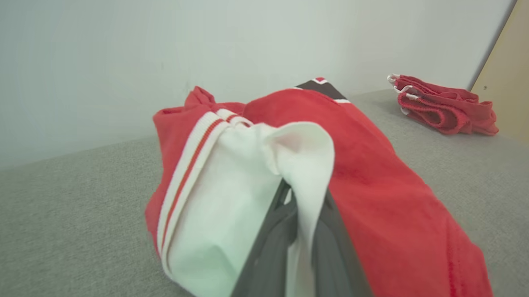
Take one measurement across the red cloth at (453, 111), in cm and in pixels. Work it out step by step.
Real size ≈ 15.4 cm
Endpoints: (398, 98), (495, 121)
Apparent size = √((495 - 398)² + (121 - 98)²) = 100 px
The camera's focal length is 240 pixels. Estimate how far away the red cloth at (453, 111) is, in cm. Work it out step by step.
Depth = focal length × real size / apparent size = 240 × 15.4 / 100 = 37.0 cm
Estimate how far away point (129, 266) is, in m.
0.155
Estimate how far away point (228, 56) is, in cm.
45.5
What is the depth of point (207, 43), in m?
0.422
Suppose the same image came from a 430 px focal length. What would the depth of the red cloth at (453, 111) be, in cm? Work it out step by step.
Depth = focal length × real size / apparent size = 430 × 15.4 / 100 = 66.2 cm
